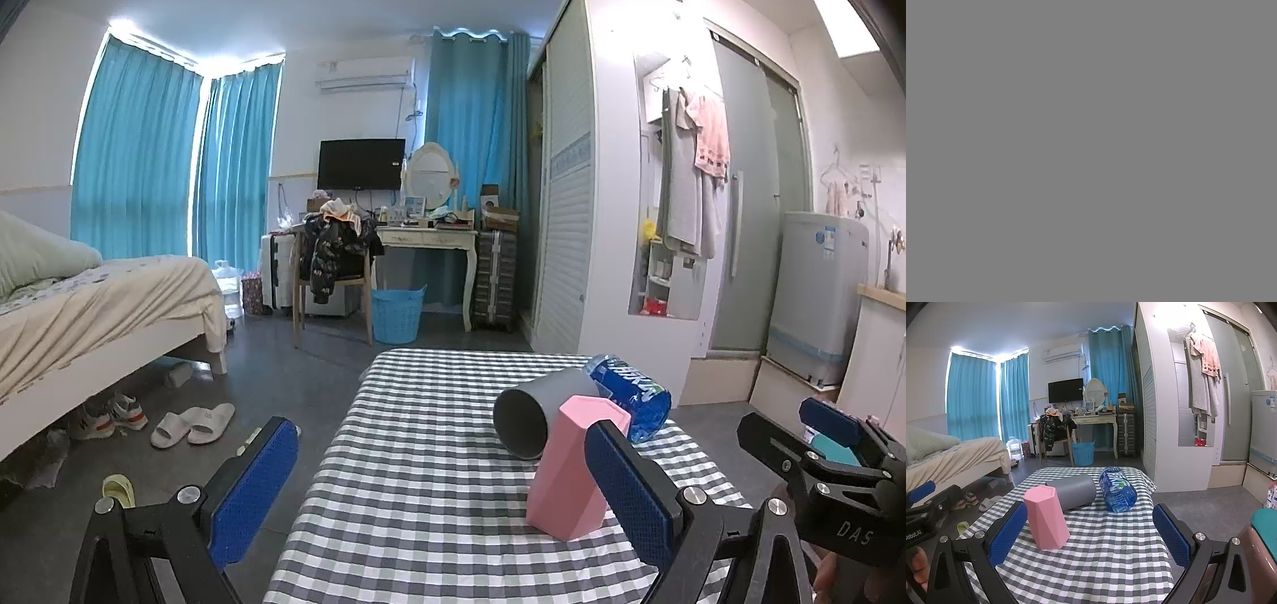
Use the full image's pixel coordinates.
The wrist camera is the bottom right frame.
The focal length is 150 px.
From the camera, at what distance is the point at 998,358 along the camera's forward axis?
2864 millimetres

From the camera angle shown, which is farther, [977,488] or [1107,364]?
[1107,364]

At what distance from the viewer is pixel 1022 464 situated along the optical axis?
2.442 meters

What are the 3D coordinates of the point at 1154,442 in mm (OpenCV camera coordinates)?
(561, -98, 1247)

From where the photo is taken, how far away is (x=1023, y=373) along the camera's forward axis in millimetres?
3017

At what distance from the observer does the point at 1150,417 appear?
144.8 cm

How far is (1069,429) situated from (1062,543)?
6.468ft

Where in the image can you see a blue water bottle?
[1117, 492]

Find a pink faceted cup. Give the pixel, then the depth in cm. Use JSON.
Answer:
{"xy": [1047, 516], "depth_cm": 19.3}

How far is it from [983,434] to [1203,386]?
394.3cm

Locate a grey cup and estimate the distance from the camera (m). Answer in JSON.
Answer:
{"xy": [1075, 494], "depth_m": 0.302}

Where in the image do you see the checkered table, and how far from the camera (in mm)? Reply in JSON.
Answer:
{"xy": [1106, 551], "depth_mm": 194}

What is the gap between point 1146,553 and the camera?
0.592ft

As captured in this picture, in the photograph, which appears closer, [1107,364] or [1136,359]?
[1136,359]

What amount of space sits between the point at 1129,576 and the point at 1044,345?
376.7 cm

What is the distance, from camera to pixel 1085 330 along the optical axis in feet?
7.647

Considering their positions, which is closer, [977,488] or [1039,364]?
[977,488]

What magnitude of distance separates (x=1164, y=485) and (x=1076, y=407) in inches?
86.05

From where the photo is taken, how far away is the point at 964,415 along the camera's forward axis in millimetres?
2247

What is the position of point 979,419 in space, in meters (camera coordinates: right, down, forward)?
(-2.547, -0.785, 2.658)

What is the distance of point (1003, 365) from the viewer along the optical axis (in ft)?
10.033
